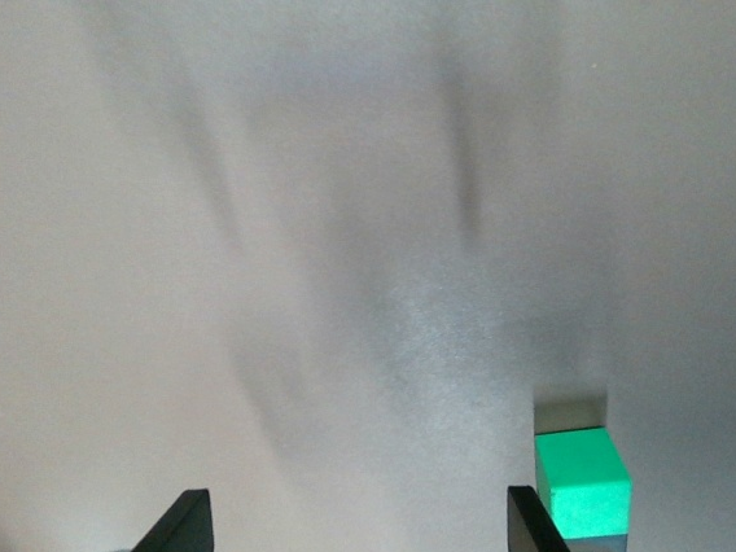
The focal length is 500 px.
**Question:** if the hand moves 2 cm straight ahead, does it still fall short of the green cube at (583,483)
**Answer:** yes

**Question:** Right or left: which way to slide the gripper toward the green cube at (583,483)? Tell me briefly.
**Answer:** Hmm, right.

